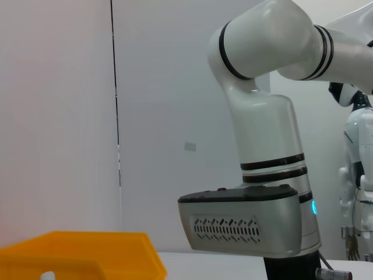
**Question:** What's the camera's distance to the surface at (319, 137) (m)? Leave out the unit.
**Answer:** 2.379

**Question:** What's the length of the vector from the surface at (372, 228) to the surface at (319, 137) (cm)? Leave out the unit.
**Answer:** 86.9

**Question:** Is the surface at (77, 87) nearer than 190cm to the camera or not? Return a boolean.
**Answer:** True

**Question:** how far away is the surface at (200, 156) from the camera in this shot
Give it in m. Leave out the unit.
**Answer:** 0.877

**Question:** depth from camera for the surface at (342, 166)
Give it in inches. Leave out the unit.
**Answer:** 92.1

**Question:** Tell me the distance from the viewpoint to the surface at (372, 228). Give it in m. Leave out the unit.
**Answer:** 1.620

